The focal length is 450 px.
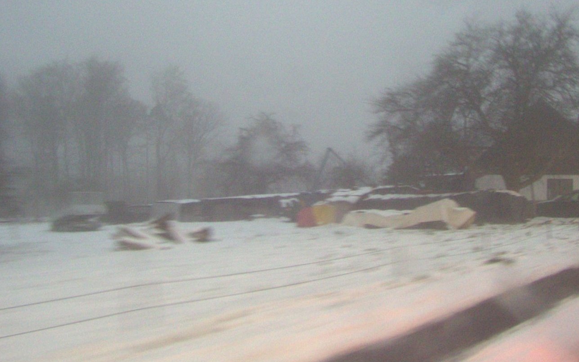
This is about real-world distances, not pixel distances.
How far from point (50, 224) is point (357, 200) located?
17.5m

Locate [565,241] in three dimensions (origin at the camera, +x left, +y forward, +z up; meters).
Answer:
(-5.83, 9.55, -1.24)

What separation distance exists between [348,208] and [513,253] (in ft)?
57.2

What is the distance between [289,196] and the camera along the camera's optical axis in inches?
1290

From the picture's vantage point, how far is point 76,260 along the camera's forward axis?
10.4 m

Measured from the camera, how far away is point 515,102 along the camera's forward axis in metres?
21.2

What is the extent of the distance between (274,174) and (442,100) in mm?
18516

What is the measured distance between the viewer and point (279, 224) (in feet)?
79.3

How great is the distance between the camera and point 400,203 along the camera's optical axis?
884 inches

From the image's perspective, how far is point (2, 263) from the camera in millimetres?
11189

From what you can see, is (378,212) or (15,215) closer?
(15,215)

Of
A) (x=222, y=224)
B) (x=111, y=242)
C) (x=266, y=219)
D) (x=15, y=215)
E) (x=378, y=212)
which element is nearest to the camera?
(x=15, y=215)

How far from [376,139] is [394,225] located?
5.15 m

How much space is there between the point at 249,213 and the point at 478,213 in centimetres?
1542

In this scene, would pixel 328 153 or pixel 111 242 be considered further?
pixel 328 153

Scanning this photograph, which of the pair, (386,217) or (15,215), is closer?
(15,215)

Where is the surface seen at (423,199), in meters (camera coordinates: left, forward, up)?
(-6.50, 21.75, -0.83)

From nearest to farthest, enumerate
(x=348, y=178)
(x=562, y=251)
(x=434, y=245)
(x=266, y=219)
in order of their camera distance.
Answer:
(x=562, y=251), (x=434, y=245), (x=266, y=219), (x=348, y=178)

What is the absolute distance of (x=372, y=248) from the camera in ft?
32.6

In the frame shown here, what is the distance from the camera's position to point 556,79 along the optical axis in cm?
2312

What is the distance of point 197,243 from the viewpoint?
44.3ft

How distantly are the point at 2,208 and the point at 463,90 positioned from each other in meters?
21.0

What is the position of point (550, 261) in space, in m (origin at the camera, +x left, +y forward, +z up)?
(-4.21, 7.29, -1.25)
